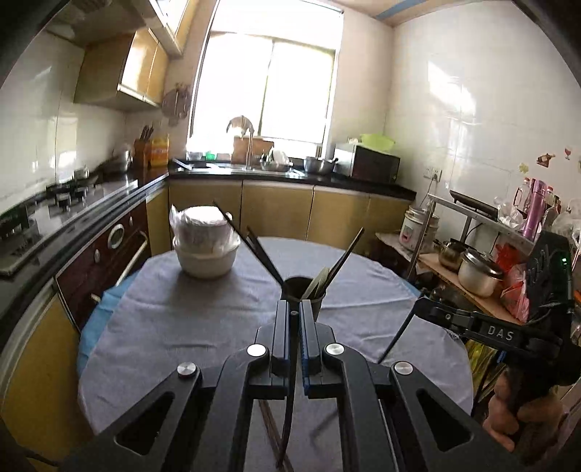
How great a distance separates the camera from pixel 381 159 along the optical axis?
1.51m

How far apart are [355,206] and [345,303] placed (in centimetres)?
103.8

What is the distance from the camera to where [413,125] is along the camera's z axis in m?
1.43

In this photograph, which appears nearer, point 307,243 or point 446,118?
point 307,243

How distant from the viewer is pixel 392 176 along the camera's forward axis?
1.60 meters

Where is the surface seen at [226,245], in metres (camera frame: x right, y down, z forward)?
(-0.155, -0.009, 0.530)

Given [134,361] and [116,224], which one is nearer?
[134,361]

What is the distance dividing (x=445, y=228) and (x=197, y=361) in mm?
1542

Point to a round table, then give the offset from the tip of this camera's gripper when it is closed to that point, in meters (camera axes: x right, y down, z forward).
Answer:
[152, 326], offset (-0.275, 0.120, 0.234)

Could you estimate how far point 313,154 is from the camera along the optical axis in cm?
184.5

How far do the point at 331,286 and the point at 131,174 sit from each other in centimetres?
122.6

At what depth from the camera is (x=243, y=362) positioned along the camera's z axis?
0.07 metres

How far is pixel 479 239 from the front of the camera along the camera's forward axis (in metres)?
0.97

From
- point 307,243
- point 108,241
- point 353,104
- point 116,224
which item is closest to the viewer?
point 108,241

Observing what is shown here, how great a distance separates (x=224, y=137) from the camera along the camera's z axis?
158.6 centimetres

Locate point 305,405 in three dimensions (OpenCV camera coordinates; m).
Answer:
(0.023, 0.239, 0.280)

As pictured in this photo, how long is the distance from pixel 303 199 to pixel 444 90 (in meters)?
1.41

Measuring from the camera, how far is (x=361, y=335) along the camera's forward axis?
43.6 centimetres
